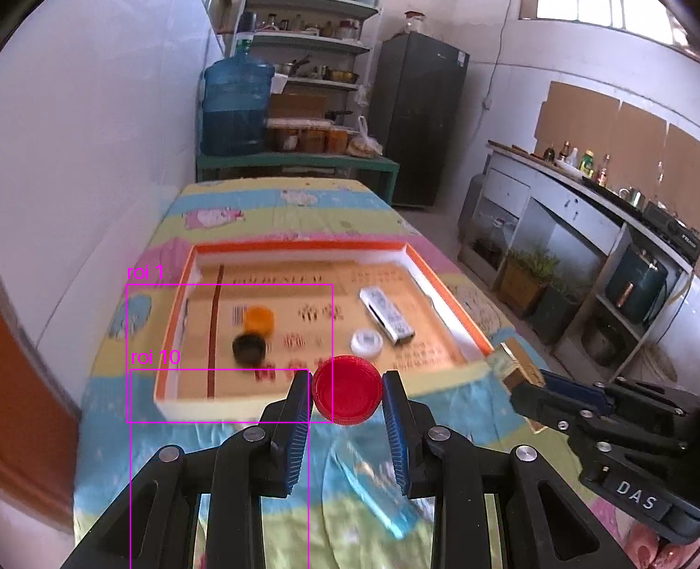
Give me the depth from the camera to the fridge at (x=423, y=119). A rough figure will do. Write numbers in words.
One hundred ninety-two centimetres.
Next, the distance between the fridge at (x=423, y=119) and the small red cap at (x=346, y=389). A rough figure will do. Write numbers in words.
Two hundred thirty centimetres.
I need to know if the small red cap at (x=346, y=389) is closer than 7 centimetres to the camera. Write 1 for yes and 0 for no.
0
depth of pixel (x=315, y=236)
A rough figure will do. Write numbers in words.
Forty-six centimetres.
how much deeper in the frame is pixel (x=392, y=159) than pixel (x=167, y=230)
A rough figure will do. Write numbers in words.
One hundred sixty-three centimetres.
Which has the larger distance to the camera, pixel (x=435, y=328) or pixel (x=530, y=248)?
Pixel (x=530, y=248).
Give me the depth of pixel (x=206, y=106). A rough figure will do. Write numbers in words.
Eighty-one centimetres.
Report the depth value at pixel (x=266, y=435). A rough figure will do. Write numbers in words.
Eight centimetres.
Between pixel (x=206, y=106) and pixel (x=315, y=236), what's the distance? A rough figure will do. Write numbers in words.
Eighty-one centimetres.
